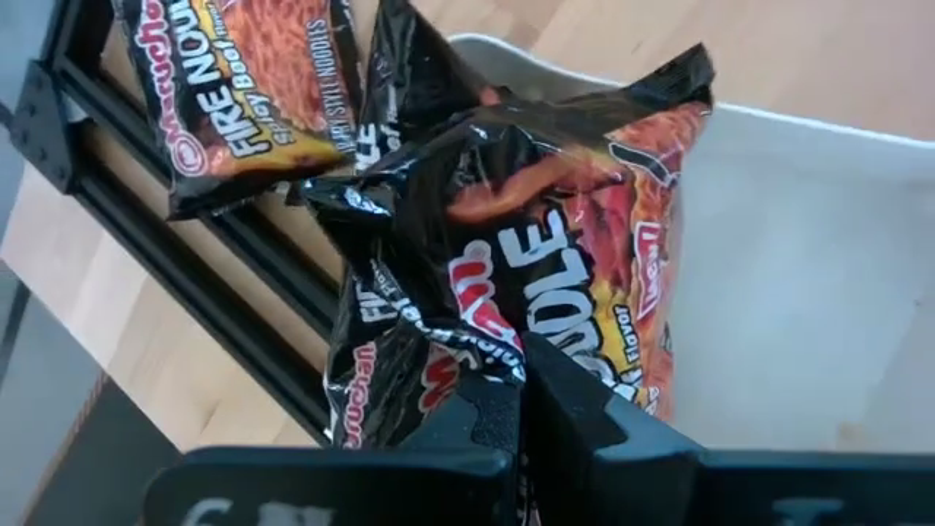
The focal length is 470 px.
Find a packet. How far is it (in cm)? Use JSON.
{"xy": [244, 63], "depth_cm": 21.9}
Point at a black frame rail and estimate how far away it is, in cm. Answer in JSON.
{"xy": [66, 73], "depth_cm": 28.6}
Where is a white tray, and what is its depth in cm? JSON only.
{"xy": [804, 319], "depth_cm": 19.1}
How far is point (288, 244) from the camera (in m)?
0.267
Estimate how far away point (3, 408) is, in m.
1.723
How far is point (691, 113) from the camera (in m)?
0.131
